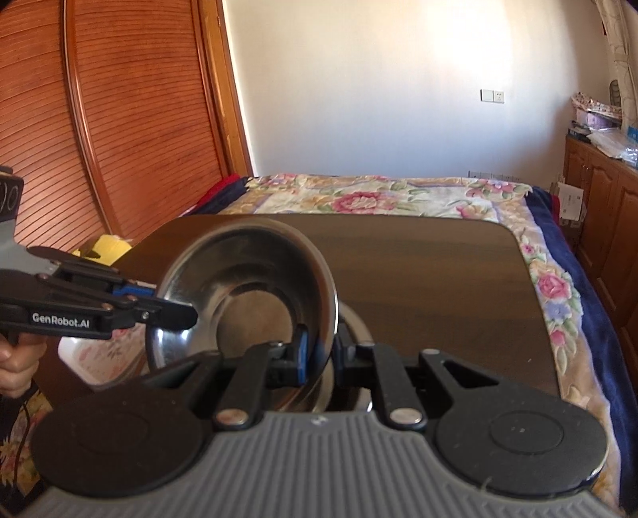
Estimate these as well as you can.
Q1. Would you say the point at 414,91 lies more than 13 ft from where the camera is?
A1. No.

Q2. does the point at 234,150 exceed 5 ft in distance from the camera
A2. Yes.

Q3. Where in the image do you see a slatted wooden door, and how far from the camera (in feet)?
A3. 120,120, 2.7 ft

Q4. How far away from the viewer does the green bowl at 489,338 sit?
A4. No green bowl in this image.

